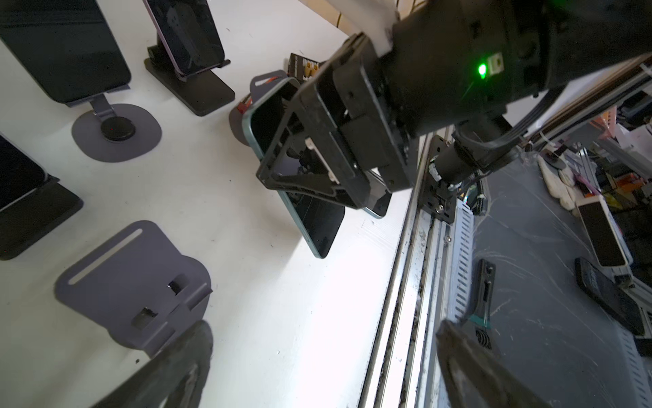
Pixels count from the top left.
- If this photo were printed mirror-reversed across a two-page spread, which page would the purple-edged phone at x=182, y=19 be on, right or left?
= right
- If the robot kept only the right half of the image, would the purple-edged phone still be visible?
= no
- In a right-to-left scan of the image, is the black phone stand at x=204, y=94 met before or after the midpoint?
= after
